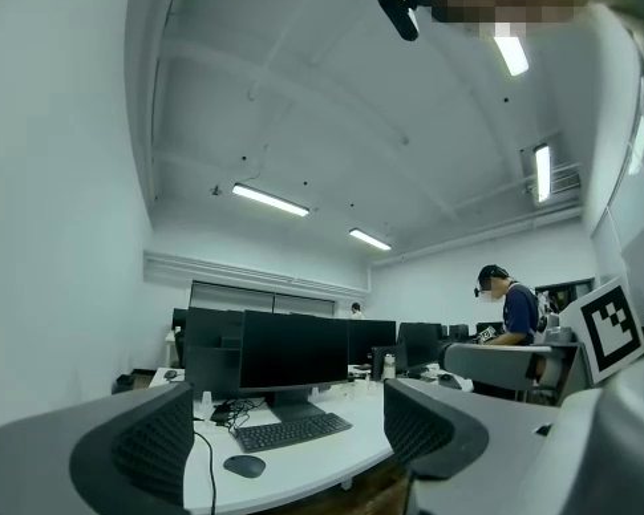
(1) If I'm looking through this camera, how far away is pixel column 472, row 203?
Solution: 3508 mm
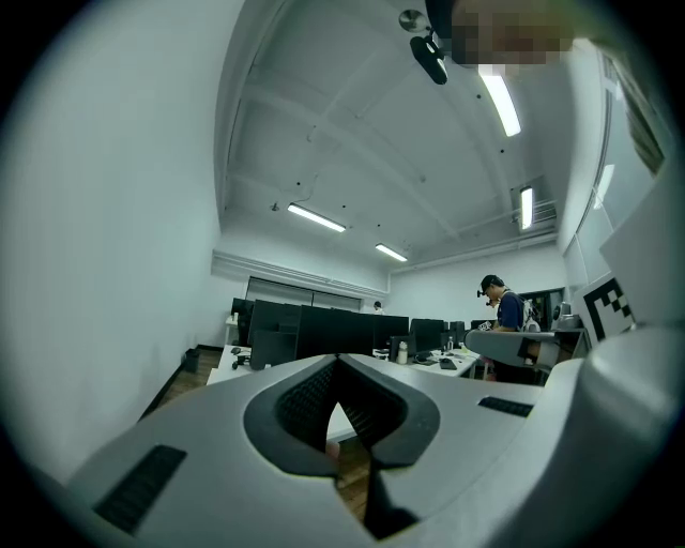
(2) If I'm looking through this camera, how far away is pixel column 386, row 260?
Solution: 5551 mm
